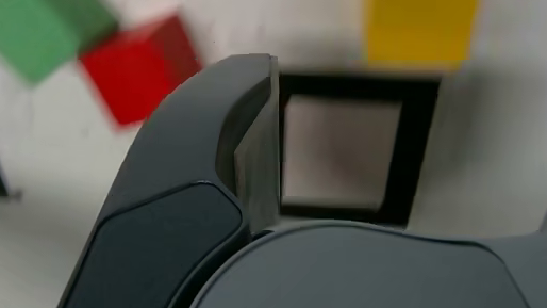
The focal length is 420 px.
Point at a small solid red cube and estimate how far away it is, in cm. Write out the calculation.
Pixel: (134, 68)
Opposite edges: (100, 94), (188, 41)
Apparent span = sqrt((188 - 100)^2 + (94 - 41)^2) = 103 px
True span: about 4.9 cm
Distance from the camera = focal length * true span / apparent span = 420 * 4.9 / 103 = 20.0 cm
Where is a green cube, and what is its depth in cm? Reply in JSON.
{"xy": [43, 15], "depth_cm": 18.0}
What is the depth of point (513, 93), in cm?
20.0
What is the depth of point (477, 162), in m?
0.22
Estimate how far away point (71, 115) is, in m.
0.24
